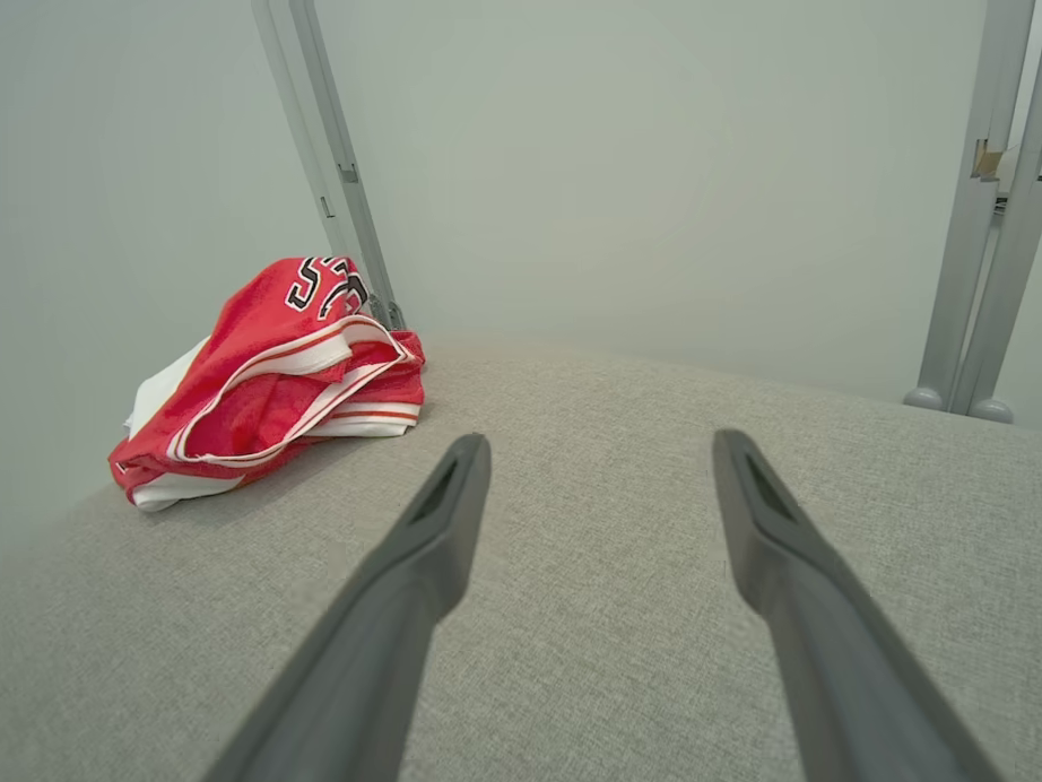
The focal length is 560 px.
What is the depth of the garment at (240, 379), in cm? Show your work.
True size ≈ 18.9 cm
Endpoints: (130, 415), (388, 332)
Size in the image = √((388 − 130)² + (415 − 332)²) = 271 px
Depth = focal length × true size / size in the image = 560 × 18.9 / 271 = 39.1 cm
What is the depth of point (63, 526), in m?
0.38
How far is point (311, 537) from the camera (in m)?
0.32
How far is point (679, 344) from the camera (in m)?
0.80
